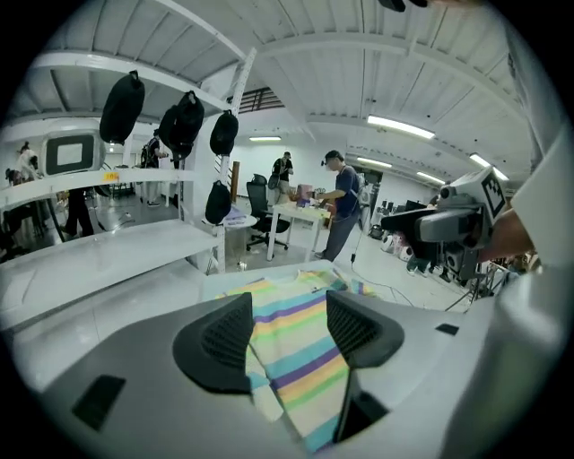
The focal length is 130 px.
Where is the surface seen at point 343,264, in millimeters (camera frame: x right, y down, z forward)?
(882, 564, 2030)

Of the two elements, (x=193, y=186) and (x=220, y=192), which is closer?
(x=220, y=192)

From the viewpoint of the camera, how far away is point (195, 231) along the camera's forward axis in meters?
0.88

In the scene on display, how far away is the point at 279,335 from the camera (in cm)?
29.0

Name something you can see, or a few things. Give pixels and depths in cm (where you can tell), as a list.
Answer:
- cloth (292,363)
- desk (305,213): 146.7 cm

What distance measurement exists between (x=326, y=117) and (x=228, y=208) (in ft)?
10.52

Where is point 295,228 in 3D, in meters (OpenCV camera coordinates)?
(0.197, -0.017, 3.423)

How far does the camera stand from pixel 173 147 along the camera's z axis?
410 millimetres

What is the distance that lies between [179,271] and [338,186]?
1.90 m

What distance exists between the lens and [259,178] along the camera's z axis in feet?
6.50

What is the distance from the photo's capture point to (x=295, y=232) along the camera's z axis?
3093mm

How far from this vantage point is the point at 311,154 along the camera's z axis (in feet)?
13.15

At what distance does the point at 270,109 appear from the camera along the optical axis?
282.8 cm

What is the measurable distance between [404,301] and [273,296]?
73.26 inches

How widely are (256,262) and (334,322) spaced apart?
173.0cm

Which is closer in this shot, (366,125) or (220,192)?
(220,192)

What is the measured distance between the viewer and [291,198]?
5.459 feet

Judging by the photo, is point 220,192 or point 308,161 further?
point 308,161
